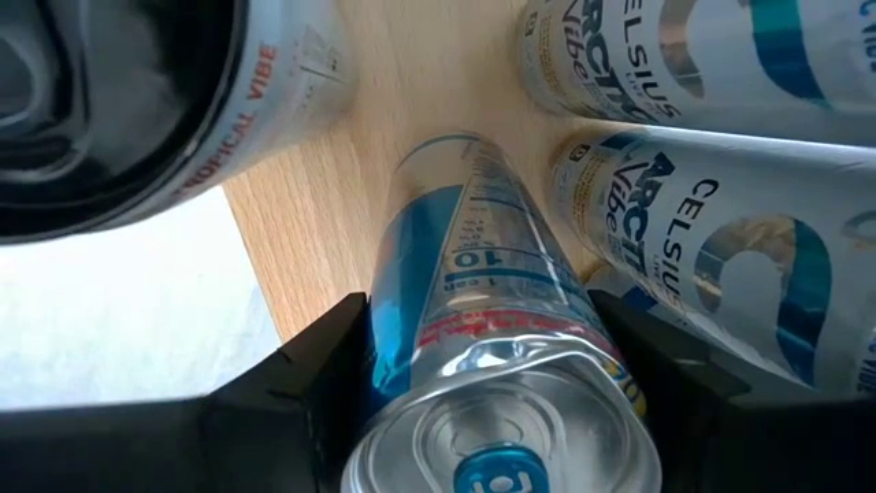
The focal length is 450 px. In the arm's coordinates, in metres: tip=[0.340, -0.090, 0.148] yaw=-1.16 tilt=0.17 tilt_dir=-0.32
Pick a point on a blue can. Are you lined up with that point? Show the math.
Blue can: at (478, 397)
Where the gripper would land: (478, 320)
Offset right in the image ≈ -0.007 m
Offset up in the image ≈ 0.003 m
Image right, in the arm's axes = (cos(yaw), sin(yaw)) = (cos(-1.16), sin(-1.16)) = (0.399, -0.917)
Image up, in the arm's axes = (-sin(yaw), cos(yaw)) = (0.917, 0.399)
Move = offset right × image right + offset up × image up = -0.007 × (0.399, -0.917) + 0.003 × (0.917, 0.399) = (0.000, 0.008) m
Target = tip + move = (0.340, -0.090) + (0.000, 0.008) = (0.340, -0.082) m
Distance to move = √(0.000² + 0.008²) = 0.008 m
Lined up (within 0.02 m)? 0.008 < 0.02, so yes
